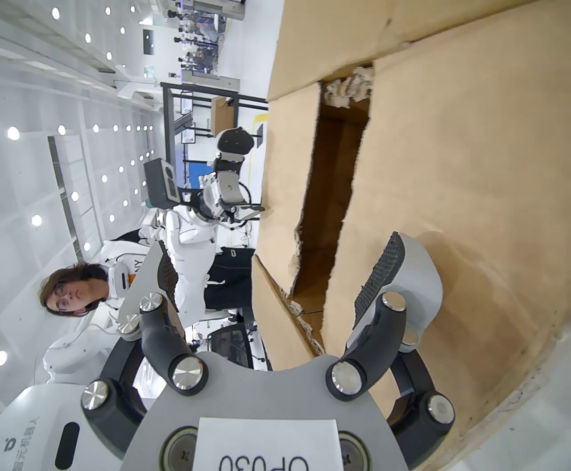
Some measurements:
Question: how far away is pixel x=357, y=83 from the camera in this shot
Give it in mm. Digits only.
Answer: 144

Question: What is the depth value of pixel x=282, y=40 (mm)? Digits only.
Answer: 215

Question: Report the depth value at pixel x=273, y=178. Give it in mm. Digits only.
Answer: 287

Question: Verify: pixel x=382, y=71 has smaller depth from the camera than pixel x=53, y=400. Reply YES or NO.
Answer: YES

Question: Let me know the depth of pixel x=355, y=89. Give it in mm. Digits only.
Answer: 150

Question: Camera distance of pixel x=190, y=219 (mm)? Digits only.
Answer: 410

